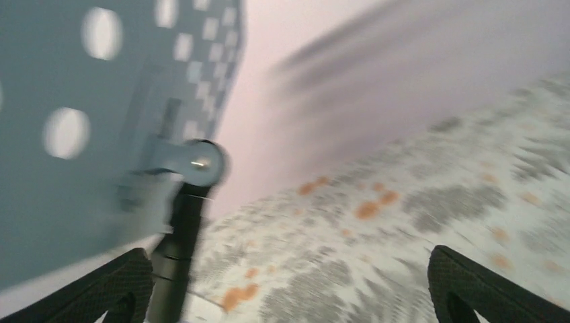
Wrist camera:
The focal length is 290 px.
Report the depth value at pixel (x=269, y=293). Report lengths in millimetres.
458
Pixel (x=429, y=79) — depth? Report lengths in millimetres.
507
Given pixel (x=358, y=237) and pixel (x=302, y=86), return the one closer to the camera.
pixel (x=358, y=237)
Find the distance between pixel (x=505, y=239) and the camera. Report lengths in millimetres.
322
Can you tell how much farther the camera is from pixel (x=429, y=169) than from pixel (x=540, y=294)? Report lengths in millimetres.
203
